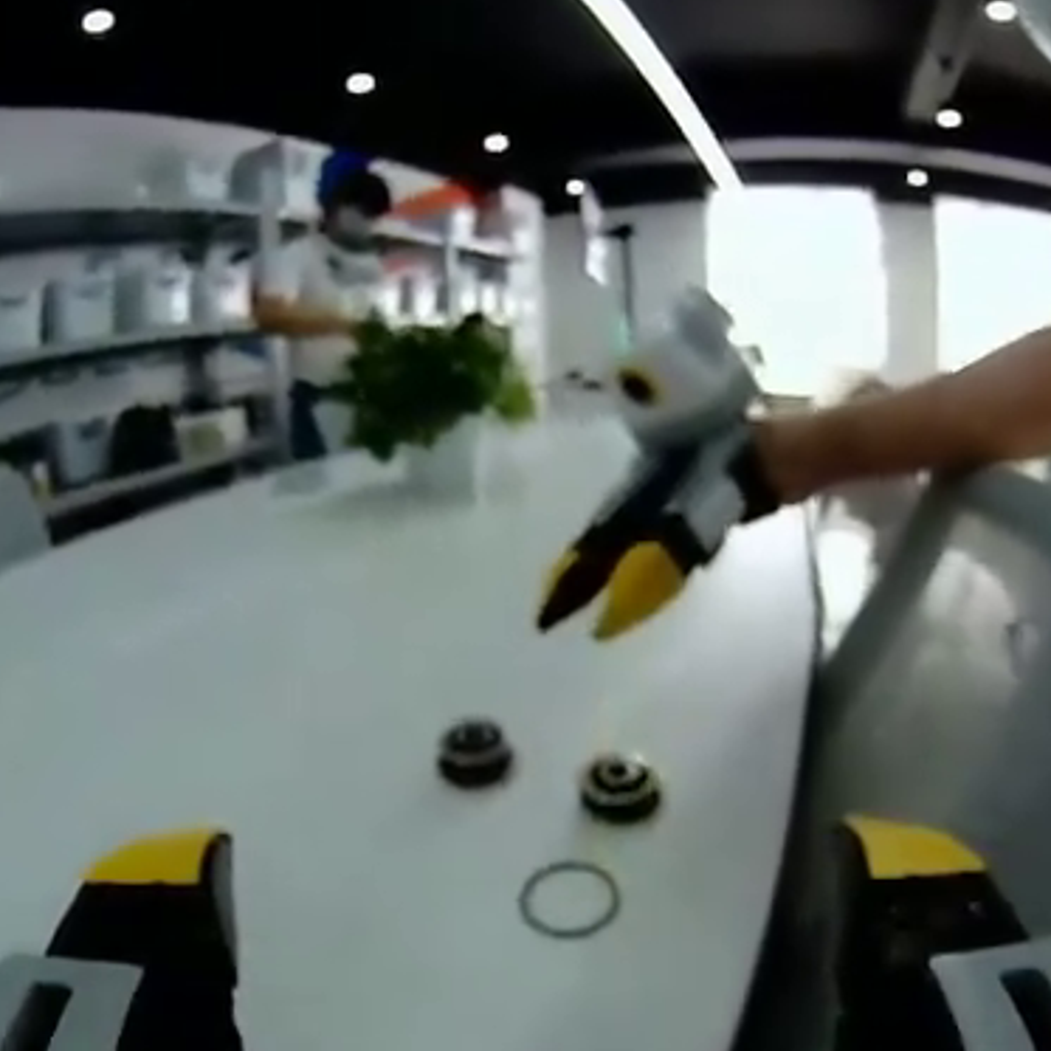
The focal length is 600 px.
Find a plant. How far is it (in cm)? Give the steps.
Position in the image: (418, 378)
Endpoints: (343, 400), (512, 352)
Size in the image = √((512 - 343)² + (400 - 352)²) = 176 px
Real size ≈ 28.7 cm
Distance from the camera = focal length · real size / size in the image = 600 · 28.7 / 176 = 97.8 cm
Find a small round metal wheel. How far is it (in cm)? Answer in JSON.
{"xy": [624, 793], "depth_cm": 28.4}
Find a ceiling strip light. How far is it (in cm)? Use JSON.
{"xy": [660, 74], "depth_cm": 234.8}
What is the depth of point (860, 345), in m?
4.238
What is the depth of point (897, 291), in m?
3.953
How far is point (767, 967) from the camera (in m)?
0.198
